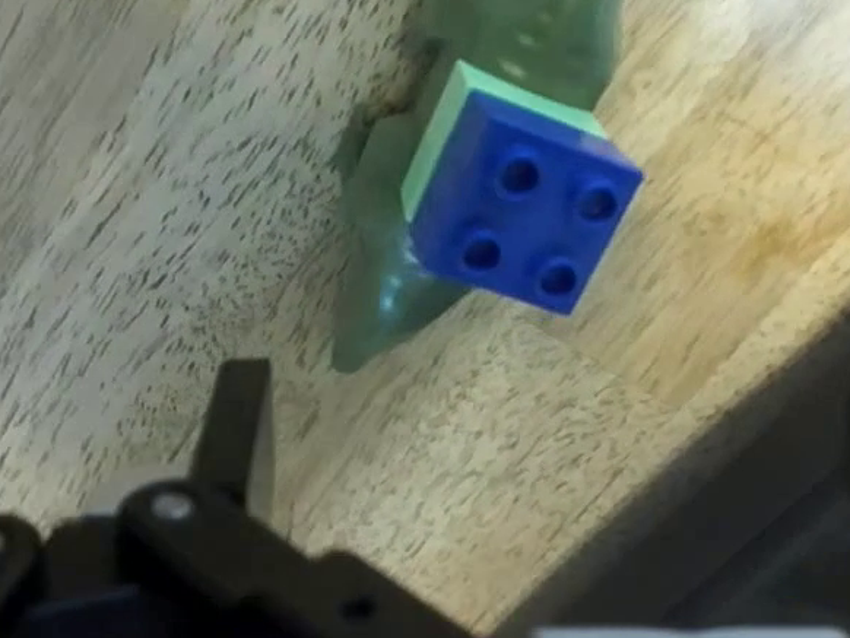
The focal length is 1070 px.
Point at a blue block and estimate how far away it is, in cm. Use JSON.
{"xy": [535, 184], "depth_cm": 19.1}
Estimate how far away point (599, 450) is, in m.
0.341
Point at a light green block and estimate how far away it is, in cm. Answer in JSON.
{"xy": [469, 79], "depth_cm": 21.5}
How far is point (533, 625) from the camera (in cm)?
37.0
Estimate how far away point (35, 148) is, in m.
0.279
